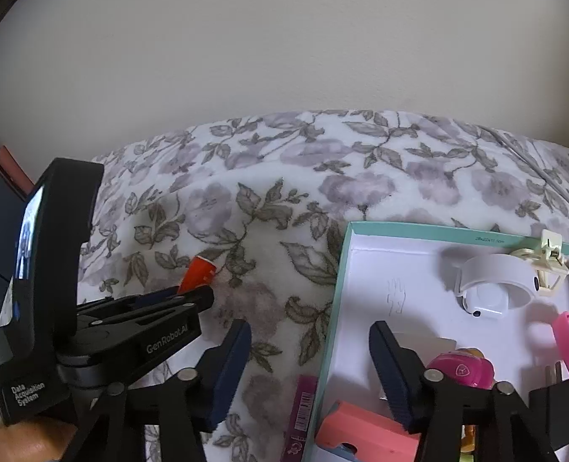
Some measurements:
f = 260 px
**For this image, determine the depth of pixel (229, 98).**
374 mm

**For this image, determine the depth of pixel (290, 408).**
145 mm

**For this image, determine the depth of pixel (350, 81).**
303 mm

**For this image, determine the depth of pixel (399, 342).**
127 mm

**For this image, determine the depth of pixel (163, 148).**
409 mm

